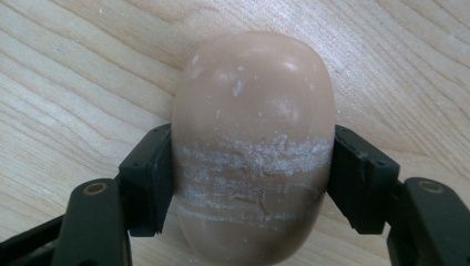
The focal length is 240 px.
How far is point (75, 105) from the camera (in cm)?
9.6
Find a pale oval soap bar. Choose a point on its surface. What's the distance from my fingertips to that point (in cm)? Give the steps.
Where the fingertips would meet: pixel (253, 146), depth ~ 11.2 cm
Pale oval soap bar: pixel (253, 125), depth ~ 6.7 cm
Forward = object depth - fingertip depth = 6.7 - 11.2 = -4.5 cm
Right of the fingertips ~ -0.4 cm
Down from the fingertips ~ -0.8 cm
Straight-line distance = sqrt(forward**2 + right**2 + down**2) = sqrt((-4.5)**2 + (-0.4)**2 + (-0.8)**2) = 4.6 cm
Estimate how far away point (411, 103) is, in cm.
9.4
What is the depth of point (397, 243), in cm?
6.5
